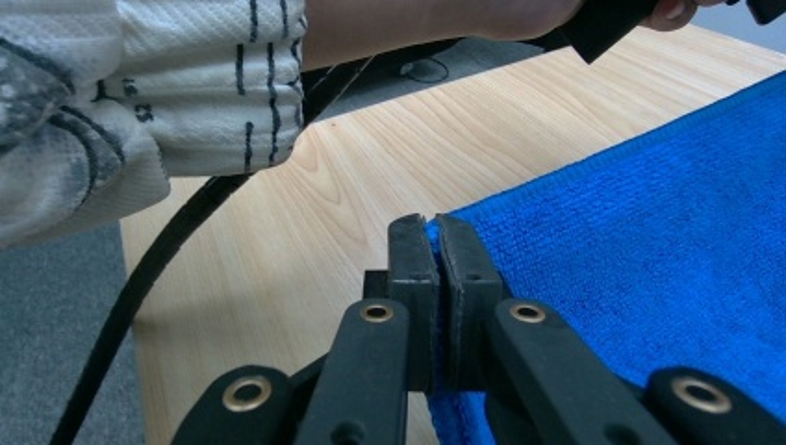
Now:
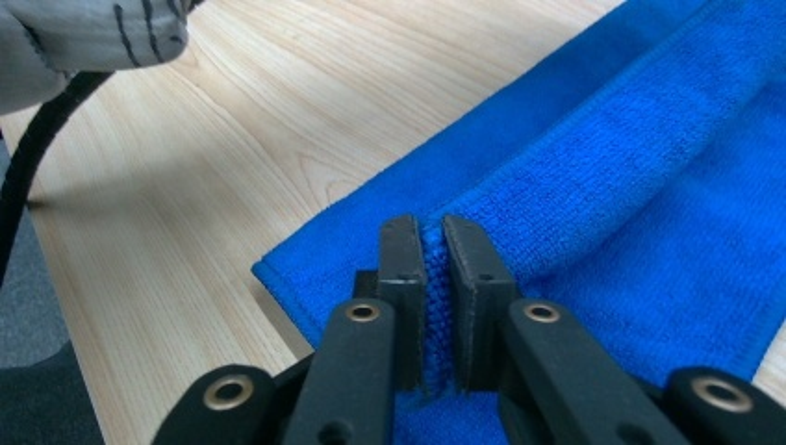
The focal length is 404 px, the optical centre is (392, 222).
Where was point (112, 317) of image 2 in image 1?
out of view
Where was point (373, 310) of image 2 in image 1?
on the gripper
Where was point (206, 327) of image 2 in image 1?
out of view
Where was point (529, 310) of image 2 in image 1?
on the gripper
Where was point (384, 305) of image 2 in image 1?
on the gripper
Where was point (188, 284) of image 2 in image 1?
out of view
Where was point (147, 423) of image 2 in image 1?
out of view
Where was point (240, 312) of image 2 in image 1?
out of view
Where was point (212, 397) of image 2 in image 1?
on the gripper
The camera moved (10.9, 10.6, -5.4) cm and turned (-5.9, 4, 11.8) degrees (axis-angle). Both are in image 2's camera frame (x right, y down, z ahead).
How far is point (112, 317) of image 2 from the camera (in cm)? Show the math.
Same point in image 1: out of view, so can't triangulate
Depth ≈ 17.0 cm
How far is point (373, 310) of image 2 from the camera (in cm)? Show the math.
Same point in image 1: it moves with the camera, so can't triangulate
Depth ≈ 6.9 cm
